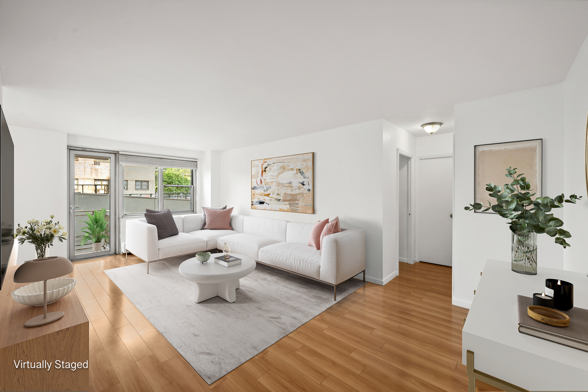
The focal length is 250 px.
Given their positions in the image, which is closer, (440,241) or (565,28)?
(565,28)

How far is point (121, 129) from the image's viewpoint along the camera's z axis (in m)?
4.12

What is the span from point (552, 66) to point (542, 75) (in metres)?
0.16

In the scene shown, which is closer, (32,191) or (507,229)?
(507,229)

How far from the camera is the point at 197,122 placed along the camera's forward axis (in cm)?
377

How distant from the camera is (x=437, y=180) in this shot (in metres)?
4.53

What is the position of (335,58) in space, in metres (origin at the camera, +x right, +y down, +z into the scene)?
(0.32, -1.07, 1.97)

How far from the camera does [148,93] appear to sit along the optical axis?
2.63 m

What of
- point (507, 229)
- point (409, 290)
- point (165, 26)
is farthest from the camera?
point (409, 290)

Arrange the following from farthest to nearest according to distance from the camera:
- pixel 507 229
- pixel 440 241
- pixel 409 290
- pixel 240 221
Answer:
pixel 240 221 > pixel 440 241 > pixel 409 290 > pixel 507 229

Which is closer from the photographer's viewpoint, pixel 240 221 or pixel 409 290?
pixel 409 290

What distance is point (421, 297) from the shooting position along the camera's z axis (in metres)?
3.20

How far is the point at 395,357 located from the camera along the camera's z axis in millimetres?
2057

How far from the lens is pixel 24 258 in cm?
387

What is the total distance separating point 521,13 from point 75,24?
2.66m

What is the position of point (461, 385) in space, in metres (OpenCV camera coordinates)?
(1.15, 1.30, 1.74)

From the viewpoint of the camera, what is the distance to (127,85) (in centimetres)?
245

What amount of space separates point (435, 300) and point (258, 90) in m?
3.19

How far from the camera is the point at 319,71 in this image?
2174 mm

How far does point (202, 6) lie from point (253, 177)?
414 centimetres

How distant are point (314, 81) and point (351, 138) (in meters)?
1.68

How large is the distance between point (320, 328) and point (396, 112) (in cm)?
270

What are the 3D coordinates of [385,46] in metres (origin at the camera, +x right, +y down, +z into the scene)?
(0.65, -1.06, 1.79)
